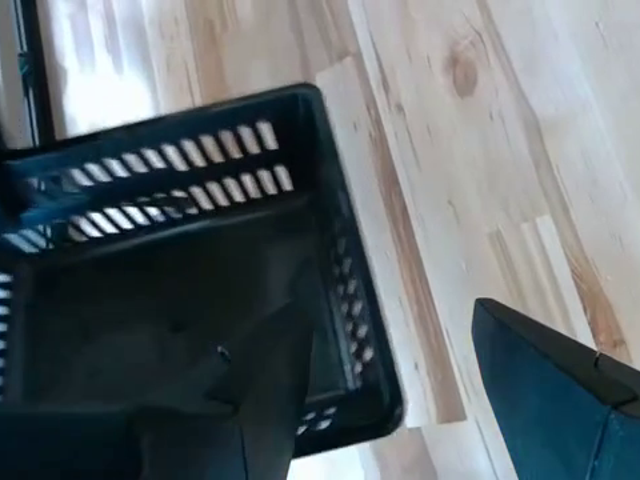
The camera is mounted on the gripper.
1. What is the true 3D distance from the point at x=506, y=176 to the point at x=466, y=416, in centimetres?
The distance is about 16.2 cm.
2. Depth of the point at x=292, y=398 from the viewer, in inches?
3.3 in, roughly.
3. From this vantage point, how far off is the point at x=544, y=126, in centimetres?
Close to 25.9 cm.
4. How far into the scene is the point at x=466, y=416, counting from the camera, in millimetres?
I'd say 279 mm.
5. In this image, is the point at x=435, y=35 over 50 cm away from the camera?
No
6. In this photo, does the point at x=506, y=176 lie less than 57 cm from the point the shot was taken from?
Yes
